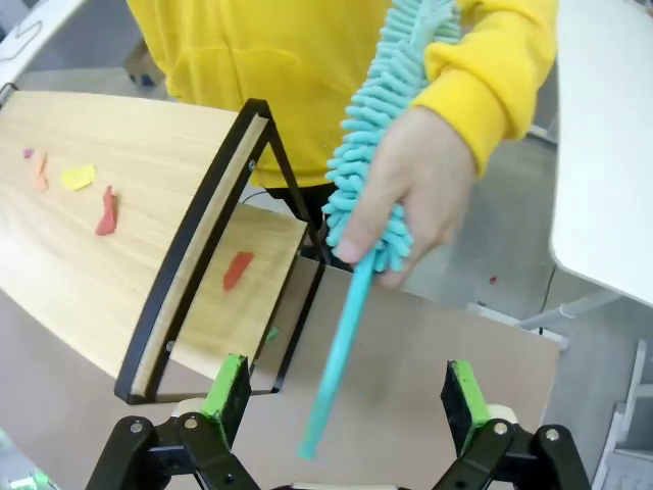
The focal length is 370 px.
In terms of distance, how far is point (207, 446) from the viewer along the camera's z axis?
3.81 inches

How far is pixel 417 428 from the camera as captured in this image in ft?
1.49

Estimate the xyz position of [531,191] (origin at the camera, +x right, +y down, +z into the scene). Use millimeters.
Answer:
(816, -248, 1259)

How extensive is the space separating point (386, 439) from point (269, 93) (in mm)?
477

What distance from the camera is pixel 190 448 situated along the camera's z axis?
9.6 centimetres

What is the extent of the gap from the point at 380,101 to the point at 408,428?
0.41 m

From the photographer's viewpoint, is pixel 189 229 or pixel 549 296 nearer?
pixel 189 229

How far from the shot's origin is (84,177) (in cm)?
30.2

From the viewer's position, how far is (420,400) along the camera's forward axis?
0.47 m

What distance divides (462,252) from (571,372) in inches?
24.06

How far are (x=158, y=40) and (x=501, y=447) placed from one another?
1.775 ft

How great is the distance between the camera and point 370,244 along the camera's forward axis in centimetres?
20.6

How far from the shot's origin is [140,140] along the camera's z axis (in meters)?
0.29

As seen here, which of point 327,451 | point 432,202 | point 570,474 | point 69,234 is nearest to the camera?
point 570,474

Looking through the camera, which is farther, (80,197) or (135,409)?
(135,409)

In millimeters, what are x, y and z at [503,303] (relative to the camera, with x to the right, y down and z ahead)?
(638, 164, 1172)

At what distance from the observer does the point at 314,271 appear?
56.3 cm
